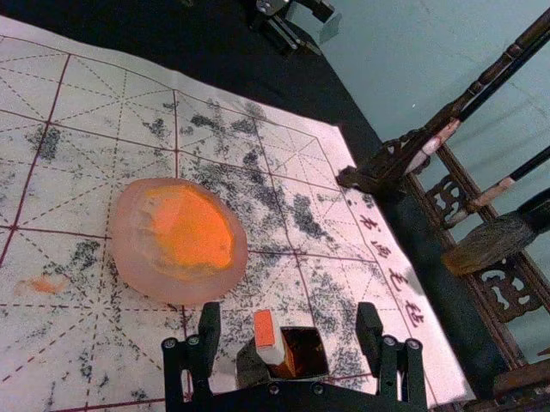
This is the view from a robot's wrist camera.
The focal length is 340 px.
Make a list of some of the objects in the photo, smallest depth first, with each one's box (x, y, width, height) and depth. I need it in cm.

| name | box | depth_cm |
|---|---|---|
| calligraphy brush | [442, 188, 108, 87] | 26.1 |
| white calligraphy felt mat | [0, 17, 472, 395] | 27.2 |
| dark wooden brush stand | [337, 9, 213, 402] | 27.3 |
| calligraphy brush | [443, 146, 107, 83] | 28.2 |

